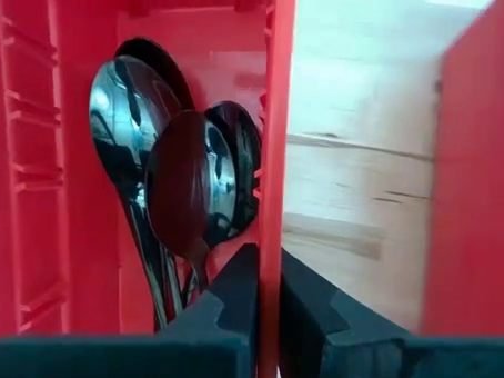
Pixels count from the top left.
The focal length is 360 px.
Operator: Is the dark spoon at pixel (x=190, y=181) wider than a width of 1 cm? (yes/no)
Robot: Yes.
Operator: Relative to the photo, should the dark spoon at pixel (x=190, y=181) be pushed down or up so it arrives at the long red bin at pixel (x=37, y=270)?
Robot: Down.
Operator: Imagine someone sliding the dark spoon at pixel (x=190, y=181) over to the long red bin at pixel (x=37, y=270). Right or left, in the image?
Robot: Left.
